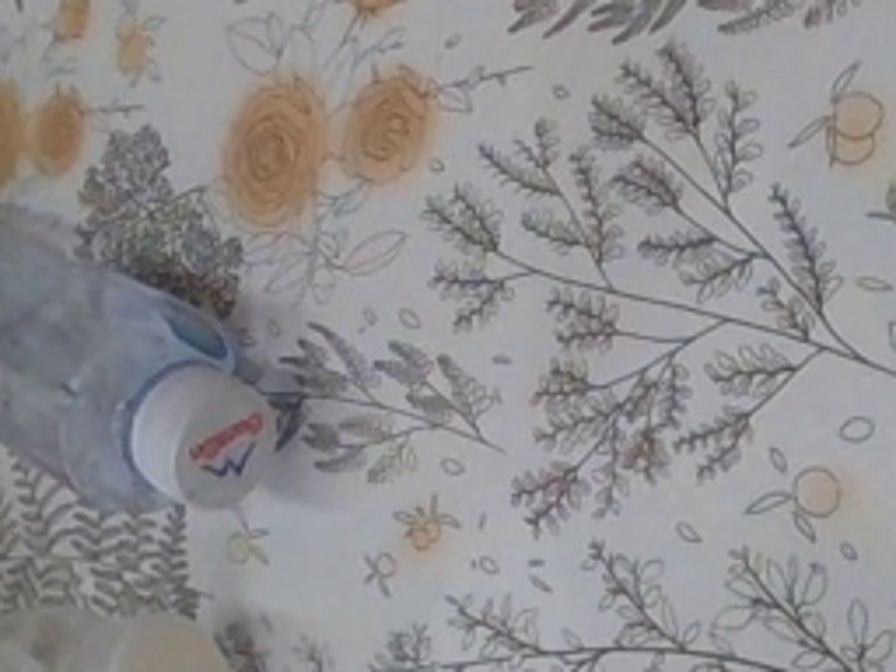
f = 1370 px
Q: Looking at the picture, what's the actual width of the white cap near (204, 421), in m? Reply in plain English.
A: To fit around the white cap near (204, 421), the fingers should spread 0.034 m.
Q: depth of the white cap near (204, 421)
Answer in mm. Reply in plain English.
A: From the viewpoint of this photo, the white cap near (204, 421) is 318 mm away.
